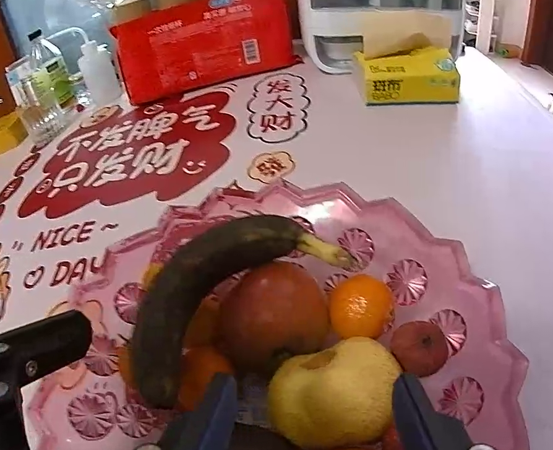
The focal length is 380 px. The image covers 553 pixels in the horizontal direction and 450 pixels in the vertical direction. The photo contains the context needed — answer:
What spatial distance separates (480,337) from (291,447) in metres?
0.115

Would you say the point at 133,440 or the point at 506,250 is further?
the point at 506,250

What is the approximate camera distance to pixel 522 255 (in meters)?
0.274

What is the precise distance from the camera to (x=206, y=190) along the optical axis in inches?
15.51

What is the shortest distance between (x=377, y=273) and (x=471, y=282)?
66mm

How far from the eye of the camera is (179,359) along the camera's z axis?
0.595 ft

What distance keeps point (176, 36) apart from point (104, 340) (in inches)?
19.13

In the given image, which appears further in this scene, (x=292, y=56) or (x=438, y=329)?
(x=292, y=56)

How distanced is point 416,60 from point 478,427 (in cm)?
45.2

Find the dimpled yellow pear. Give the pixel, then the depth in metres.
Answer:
(334, 392), 0.159 metres

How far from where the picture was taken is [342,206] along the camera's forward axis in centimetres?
25.2

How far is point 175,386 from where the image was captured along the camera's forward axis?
6.71 inches

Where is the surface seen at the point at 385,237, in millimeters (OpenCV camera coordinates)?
(70, 8, 237)

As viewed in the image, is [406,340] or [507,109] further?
[507,109]

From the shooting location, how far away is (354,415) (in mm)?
153

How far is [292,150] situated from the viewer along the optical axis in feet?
1.385

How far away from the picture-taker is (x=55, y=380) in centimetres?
18.7

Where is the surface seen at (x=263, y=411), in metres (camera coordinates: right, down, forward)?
(-0.010, 0.112, 0.209)
